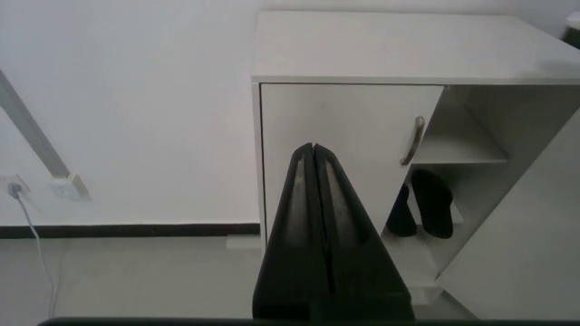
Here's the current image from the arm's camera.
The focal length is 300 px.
Which is farther from the spot the photo was taken from, pixel (457,97) or pixel (525,60)? Answer: Pixel (457,97).
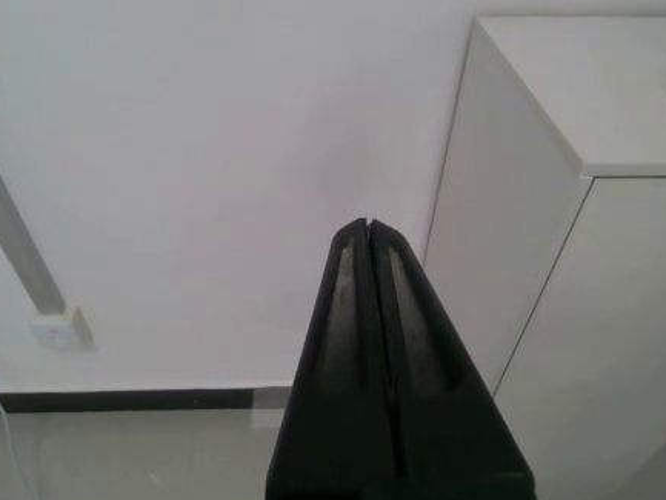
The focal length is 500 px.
Which is farther from the spot the photo was taken from, pixel (571,120) or pixel (2,328)? Answer: Pixel (2,328).
